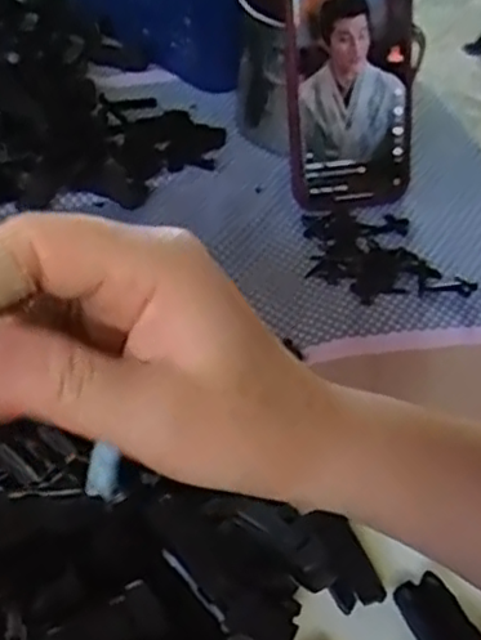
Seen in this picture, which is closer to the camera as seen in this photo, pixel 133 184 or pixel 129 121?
pixel 133 184

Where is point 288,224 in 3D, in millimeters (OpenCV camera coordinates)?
(30, -59, 503)

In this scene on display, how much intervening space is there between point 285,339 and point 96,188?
16.7cm

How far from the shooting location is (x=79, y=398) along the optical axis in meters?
0.18

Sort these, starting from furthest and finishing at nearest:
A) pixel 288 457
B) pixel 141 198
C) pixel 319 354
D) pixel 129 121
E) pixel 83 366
pixel 129 121 > pixel 141 198 > pixel 319 354 > pixel 288 457 > pixel 83 366

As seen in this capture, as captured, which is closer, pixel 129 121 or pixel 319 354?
pixel 319 354

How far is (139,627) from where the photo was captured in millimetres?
238

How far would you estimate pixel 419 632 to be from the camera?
30.3 centimetres

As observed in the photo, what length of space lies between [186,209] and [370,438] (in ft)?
1.00

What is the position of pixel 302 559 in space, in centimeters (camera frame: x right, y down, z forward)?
(2.3, 8.8, 28.2)

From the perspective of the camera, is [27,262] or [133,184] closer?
[27,262]

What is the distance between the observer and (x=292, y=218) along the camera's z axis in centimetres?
50.7

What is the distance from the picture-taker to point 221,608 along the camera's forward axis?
26.1 centimetres

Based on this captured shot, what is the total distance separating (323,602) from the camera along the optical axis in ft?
1.03

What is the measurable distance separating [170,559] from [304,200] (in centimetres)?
29.9

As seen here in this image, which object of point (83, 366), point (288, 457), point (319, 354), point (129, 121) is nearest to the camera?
point (83, 366)

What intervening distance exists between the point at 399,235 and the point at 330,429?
29.9 centimetres

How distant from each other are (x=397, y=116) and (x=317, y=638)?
33.2 cm

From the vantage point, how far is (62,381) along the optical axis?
0.18 metres

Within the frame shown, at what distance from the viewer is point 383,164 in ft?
1.70

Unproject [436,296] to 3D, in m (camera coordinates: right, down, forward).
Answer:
(0.111, -0.013, 0.456)

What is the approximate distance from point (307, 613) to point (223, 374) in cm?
16.0

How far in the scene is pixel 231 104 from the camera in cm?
59.3
